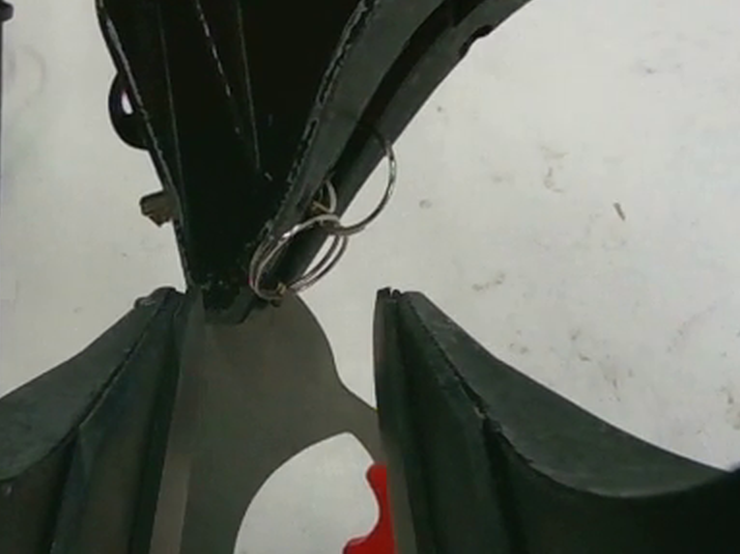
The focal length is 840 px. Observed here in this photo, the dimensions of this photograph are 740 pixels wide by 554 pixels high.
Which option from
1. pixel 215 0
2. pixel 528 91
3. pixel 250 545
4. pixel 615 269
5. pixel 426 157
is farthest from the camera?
pixel 528 91

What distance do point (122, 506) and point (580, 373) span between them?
0.364 meters

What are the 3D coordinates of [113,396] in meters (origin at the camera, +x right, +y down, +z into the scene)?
(-0.028, 0.013, 0.092)

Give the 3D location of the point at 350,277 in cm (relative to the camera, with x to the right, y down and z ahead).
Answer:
(-1.1, -0.1, 45.1)

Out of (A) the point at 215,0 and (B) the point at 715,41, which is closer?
(A) the point at 215,0

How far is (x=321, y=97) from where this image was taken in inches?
5.90

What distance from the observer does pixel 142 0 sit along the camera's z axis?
163mm

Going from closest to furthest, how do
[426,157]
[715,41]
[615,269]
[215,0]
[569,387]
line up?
1. [215,0]
2. [569,387]
3. [615,269]
4. [426,157]
5. [715,41]

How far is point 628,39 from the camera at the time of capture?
571 mm

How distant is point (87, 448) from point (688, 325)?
416mm

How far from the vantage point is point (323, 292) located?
44.4cm

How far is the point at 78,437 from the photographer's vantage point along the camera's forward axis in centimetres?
8.1

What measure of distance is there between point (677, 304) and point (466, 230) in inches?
4.55

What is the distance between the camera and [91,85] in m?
0.520

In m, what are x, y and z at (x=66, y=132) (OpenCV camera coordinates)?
(-0.186, -0.089, 0.496)

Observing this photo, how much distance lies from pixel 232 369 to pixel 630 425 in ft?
0.912

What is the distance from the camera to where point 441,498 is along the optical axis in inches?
3.59

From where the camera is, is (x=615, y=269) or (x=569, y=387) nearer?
(x=569, y=387)

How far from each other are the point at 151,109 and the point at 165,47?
0.013 metres

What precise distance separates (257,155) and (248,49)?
2.1cm

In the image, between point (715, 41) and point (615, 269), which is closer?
point (615, 269)

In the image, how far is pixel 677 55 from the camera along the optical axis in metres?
0.566

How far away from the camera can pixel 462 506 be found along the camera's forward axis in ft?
0.264
